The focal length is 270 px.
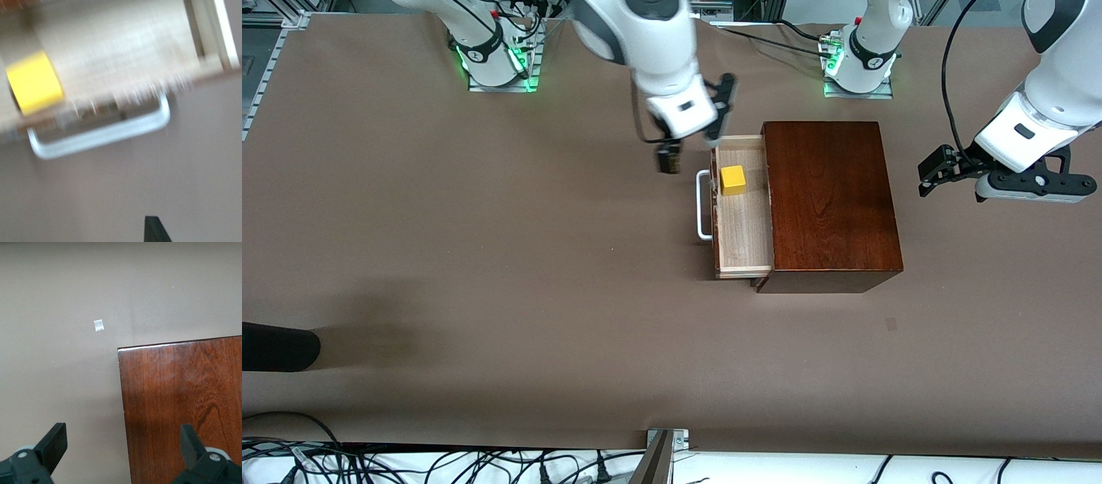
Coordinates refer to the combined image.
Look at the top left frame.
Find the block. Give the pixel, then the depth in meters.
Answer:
[34,82], 0.282 meters

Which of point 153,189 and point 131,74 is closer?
point 131,74

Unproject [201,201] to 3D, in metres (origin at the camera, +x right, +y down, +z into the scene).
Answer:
(0.140, 0.141, 0.483)

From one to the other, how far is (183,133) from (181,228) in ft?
0.55

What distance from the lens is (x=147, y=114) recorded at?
46.3cm

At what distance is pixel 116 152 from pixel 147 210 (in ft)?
0.38

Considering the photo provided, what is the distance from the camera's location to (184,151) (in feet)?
1.57

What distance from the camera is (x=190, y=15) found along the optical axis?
349 mm

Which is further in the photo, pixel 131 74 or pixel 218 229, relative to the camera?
pixel 218 229

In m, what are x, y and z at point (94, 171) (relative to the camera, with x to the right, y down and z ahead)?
(-0.047, 0.089, 0.460)

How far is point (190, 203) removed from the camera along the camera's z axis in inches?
18.93

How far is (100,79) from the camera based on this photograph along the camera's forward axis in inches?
13.37

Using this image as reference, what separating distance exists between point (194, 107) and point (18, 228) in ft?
1.23

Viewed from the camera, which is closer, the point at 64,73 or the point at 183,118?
the point at 64,73

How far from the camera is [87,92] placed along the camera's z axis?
338 millimetres

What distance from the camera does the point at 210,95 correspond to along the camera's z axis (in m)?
0.48

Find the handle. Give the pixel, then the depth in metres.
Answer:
(102, 134), 0.385 metres

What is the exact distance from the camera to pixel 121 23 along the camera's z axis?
341mm

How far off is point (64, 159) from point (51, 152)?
112 millimetres
